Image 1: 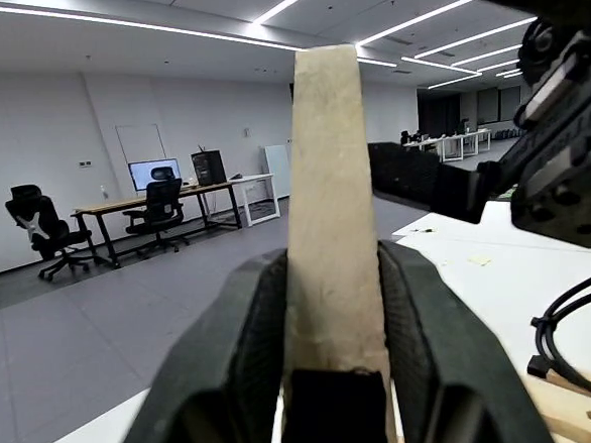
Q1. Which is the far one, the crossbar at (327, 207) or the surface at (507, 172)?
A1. The surface at (507, 172)

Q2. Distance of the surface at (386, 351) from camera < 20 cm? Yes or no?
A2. Yes

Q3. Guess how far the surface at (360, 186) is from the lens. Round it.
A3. 10 cm

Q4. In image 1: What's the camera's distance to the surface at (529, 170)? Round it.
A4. 12 cm

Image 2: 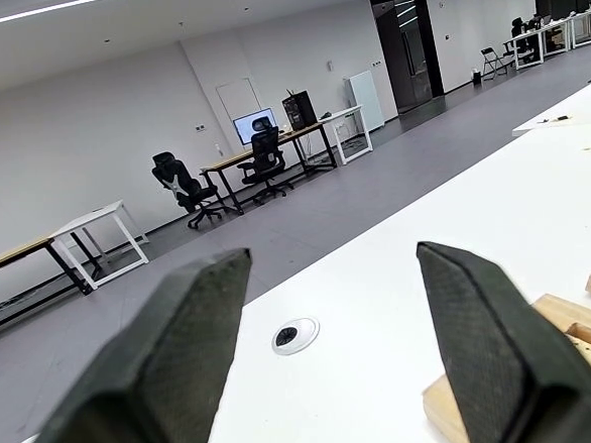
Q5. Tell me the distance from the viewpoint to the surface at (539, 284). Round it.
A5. 30 cm

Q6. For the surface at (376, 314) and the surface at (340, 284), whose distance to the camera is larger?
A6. The surface at (340, 284)

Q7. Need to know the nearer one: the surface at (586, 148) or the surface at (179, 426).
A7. The surface at (179, 426)

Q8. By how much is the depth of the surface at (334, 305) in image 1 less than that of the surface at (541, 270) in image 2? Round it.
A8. 24 cm

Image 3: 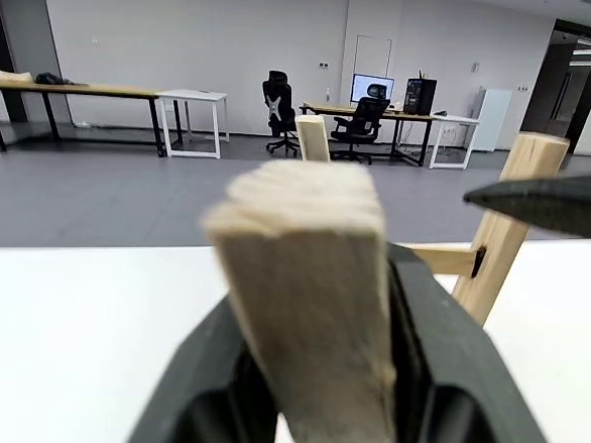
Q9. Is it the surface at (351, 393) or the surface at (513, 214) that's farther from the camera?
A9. The surface at (513, 214)

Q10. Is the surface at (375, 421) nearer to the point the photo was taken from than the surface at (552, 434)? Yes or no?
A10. Yes

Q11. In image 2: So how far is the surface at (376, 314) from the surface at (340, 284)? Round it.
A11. 9 cm

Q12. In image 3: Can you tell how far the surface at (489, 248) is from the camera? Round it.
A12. 23 cm

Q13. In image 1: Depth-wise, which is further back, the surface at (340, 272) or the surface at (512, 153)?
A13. The surface at (512, 153)

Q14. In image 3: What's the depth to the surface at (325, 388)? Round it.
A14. 6 cm

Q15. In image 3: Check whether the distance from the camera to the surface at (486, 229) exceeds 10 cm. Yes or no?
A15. Yes

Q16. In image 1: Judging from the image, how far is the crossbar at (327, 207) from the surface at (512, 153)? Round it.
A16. 11 cm

